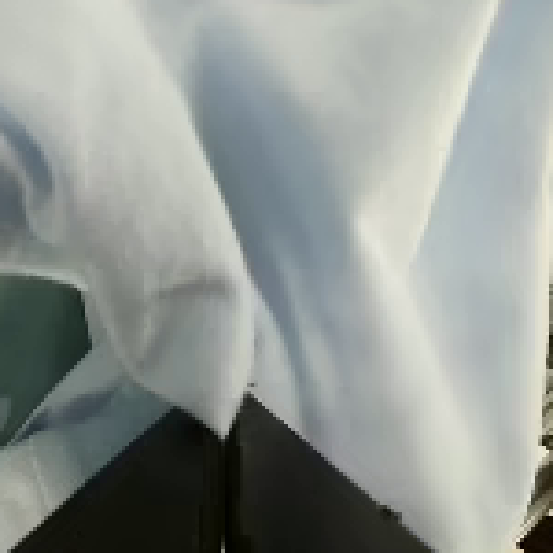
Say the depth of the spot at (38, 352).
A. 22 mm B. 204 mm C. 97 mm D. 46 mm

B

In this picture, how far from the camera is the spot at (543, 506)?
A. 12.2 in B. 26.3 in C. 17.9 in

B

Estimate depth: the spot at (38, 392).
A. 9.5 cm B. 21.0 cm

B

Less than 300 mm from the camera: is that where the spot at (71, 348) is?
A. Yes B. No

A

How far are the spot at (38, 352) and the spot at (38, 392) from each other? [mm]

12 mm

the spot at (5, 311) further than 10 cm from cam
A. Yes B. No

A

